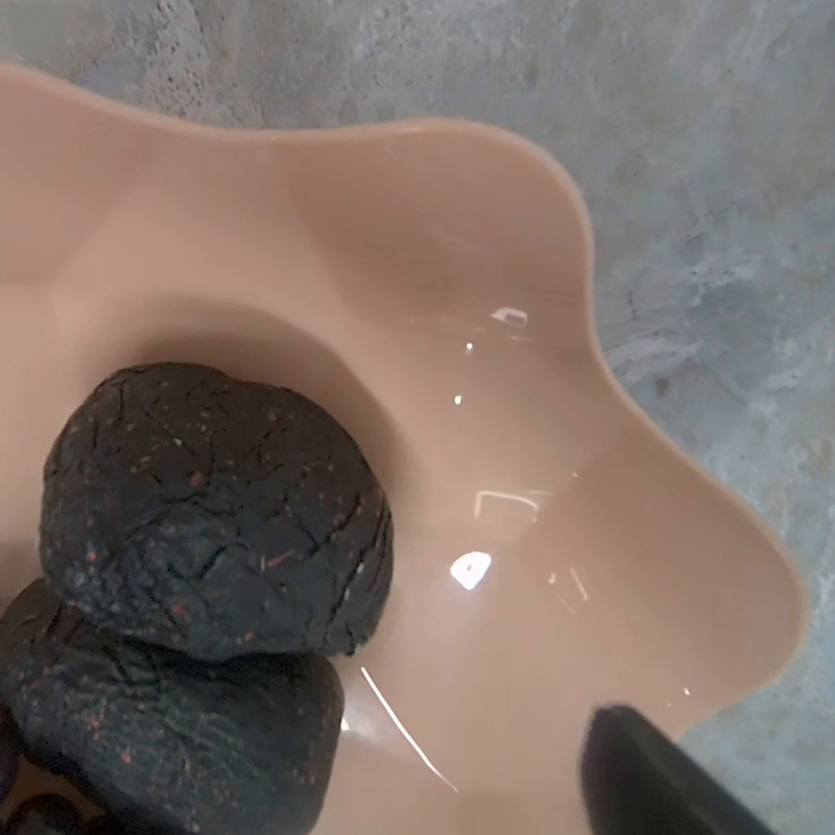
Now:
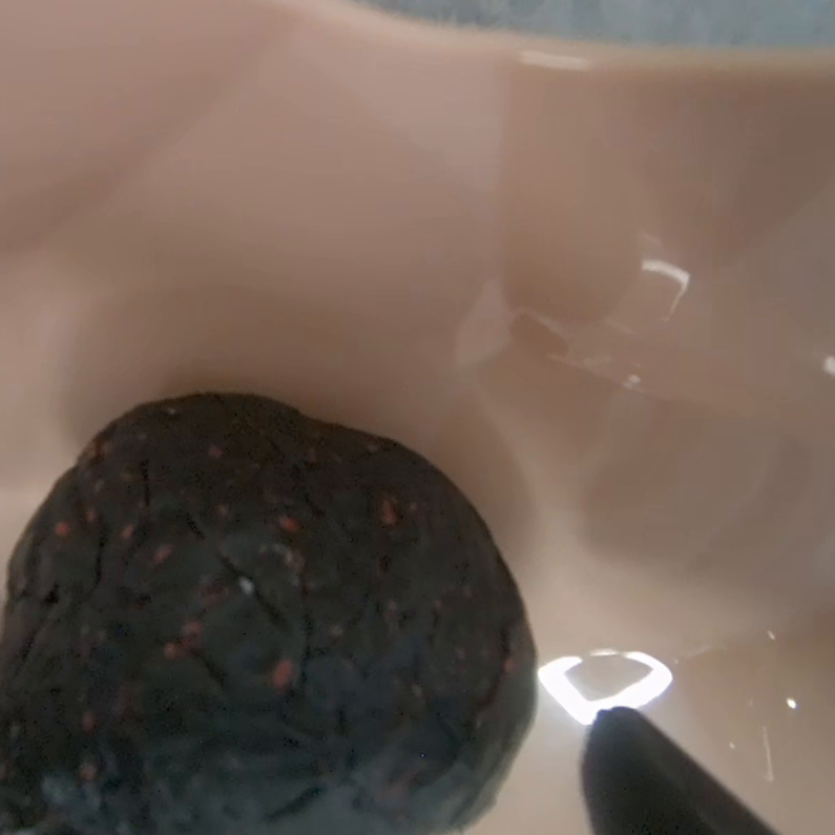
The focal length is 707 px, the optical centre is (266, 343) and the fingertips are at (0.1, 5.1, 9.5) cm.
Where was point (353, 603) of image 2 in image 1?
[243, 451]
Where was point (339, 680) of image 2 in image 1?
[230, 486]
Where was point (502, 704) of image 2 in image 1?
[353, 530]
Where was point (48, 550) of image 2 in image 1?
[67, 443]
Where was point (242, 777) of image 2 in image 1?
[176, 538]
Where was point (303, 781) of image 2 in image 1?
[212, 541]
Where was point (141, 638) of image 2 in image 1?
[117, 469]
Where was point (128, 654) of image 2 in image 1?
[111, 478]
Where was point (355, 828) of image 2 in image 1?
[255, 593]
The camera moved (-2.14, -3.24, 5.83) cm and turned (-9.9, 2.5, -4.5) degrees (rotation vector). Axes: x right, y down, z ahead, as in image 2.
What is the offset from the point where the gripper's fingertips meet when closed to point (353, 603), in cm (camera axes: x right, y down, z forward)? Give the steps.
Match in image 1: (243, 451)
Lens distortion: small
Without the rotation = (243, 451) rotated by (9.9, -2.5, 4.5) degrees = (209, 325)
Disparity in y = 325 − 603 = -278 px
Pixels from centre = 325 − 343 = -18 px
Depth = (focal length × move down − pixels from centre × move ahead) / disparity = (707 × (-3.24) − (-18) × 5.83) / (-278) = (-2290.68 − (-104.94)) / (-278) = -2185.74 / (-278) = 7.9 cm
Right of the camera ≈ 1.0 cm
Down from the camera ≈ 2.7 cm
Offset = (right, down, depth) − fingertips = (1.0, 2.7, 7.9) − (0.1, 5.1, 9.5) = (0.9, -2.4, -1.6) cm
Is that point where the fingertips would close? no
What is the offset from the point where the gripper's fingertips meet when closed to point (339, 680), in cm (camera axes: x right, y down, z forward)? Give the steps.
Match in image 1: (230, 486)
Lens distortion: small
Without the rotation = (230, 486) rotated by (9.9, -2.5, 4.5) degrees = (194, 358)
Disparity in y = 358 − 680 = -322 px
Pixels from centre = 358 − 343 = 15 px
Depth = (focal length × move down − pixels from centre × move ahead) / disparity = (707 × (-3.24) − 15 × 5.83) / (-322) = (-2290.68 − 87.45) / (-322) = -2378.13 / (-322) = 7.4 cm
Right of the camera ≈ 0.8 cm
Down from the camera ≈ 3.3 cm
Offset = (right, down, depth) − fingertips = (0.8, 3.3, 7.4) − (0.1, 5.1, 9.5) = (0.7, -1.8, -2.1) cm
Is that point where the fingertips would close? no
